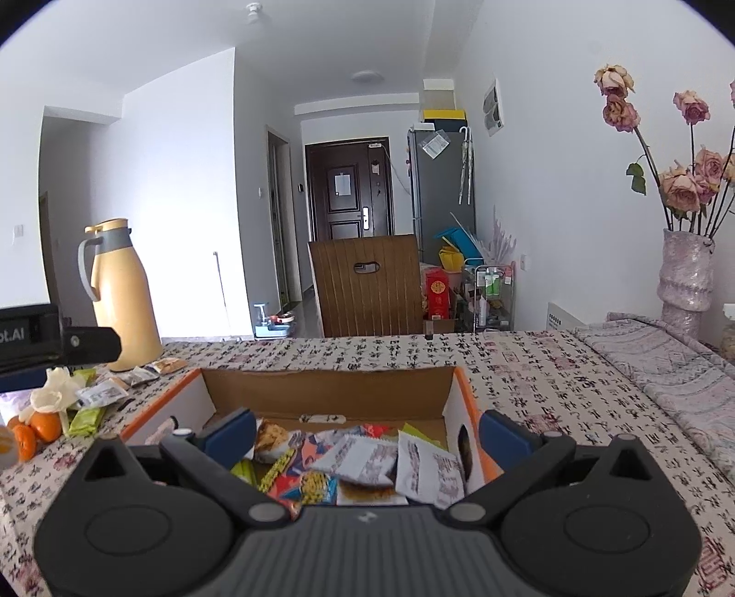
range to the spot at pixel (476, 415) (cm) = 28
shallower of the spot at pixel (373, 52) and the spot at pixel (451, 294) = spot at pixel (451, 294)
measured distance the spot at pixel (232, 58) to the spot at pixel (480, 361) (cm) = 319
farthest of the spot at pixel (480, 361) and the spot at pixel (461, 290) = spot at pixel (461, 290)
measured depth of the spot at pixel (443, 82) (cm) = 296
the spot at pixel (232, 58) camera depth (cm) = 208
